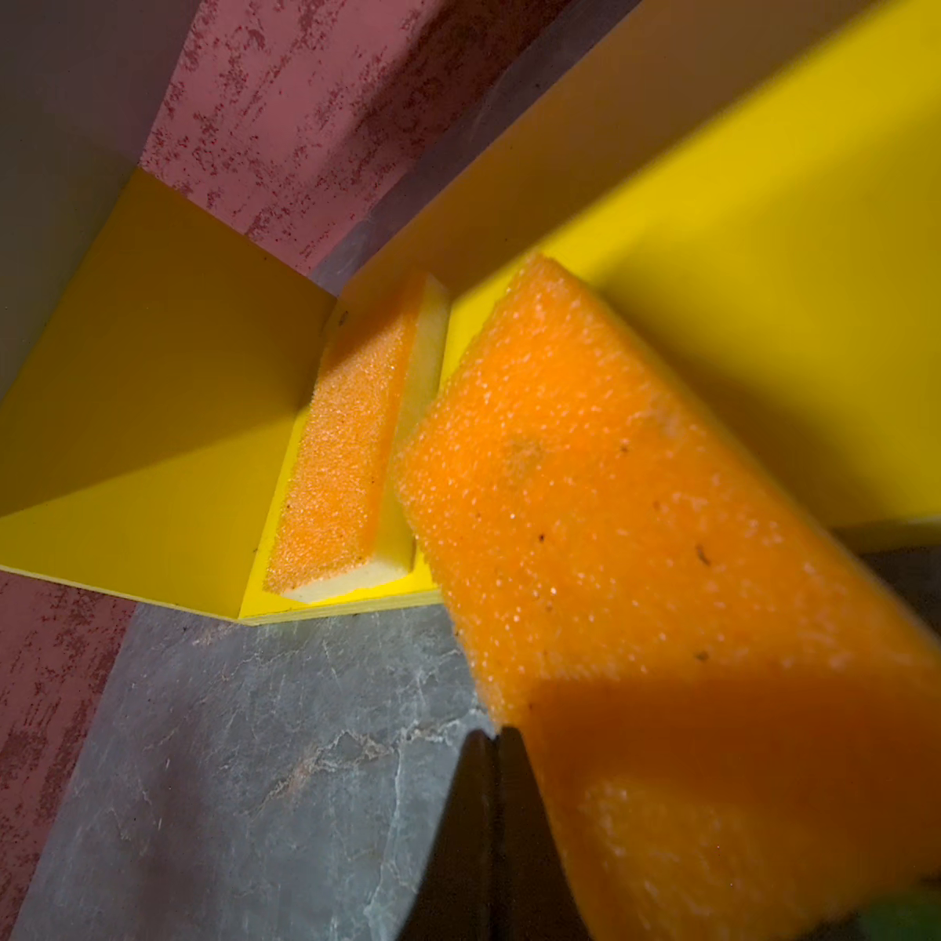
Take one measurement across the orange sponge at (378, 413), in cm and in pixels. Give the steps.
Real size ≈ 11.8 cm
Edges: (332, 596), (413, 275)
Size in pixels = √((413 − 332)² + (596 − 275)²) = 331 px
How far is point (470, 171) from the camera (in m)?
0.26
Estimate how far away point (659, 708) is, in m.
0.08
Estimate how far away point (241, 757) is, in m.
0.24
